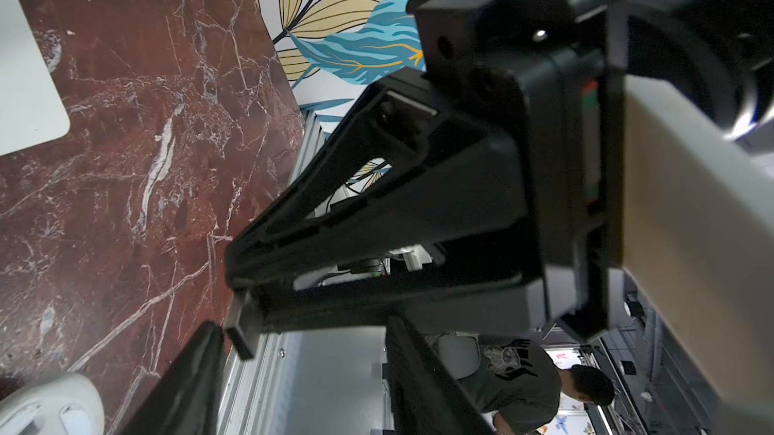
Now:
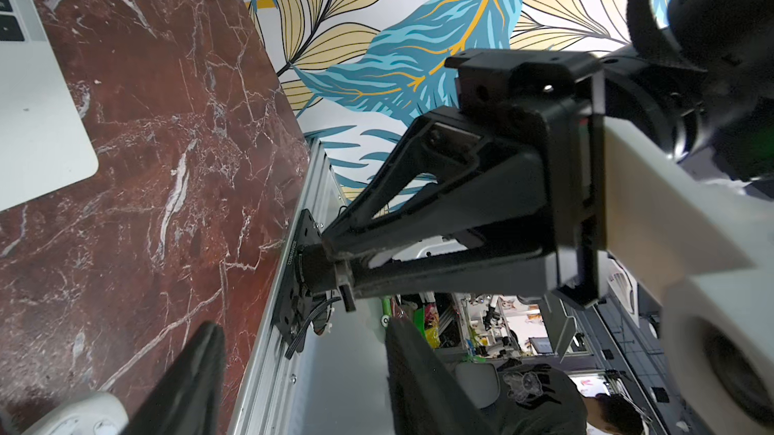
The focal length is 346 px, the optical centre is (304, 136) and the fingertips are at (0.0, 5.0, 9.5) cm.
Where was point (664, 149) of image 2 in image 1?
[720, 121]
